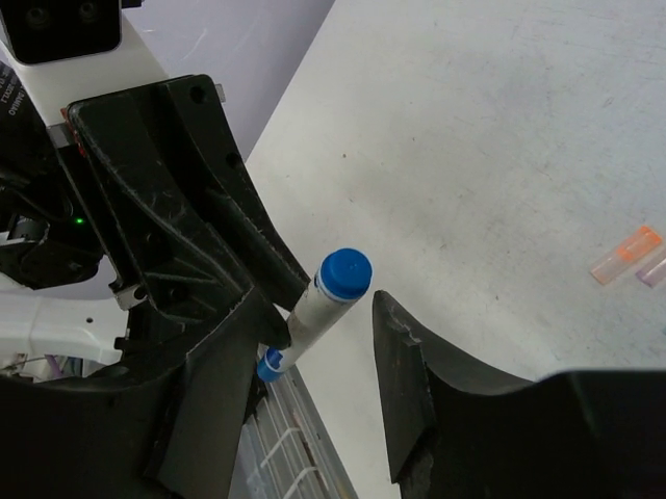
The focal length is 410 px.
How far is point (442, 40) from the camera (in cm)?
41.7
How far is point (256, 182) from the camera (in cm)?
65.9
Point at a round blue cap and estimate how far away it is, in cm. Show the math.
Position in the image: (346, 272)
Endpoints: (321, 273), (372, 273)
Apparent size = 372 - 321 = 51 px
Real size ≈ 1.4 cm
Depth = focal length · real size / apparent size = 410 · 1.4 / 51 = 11.3 cm
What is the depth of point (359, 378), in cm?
37.3
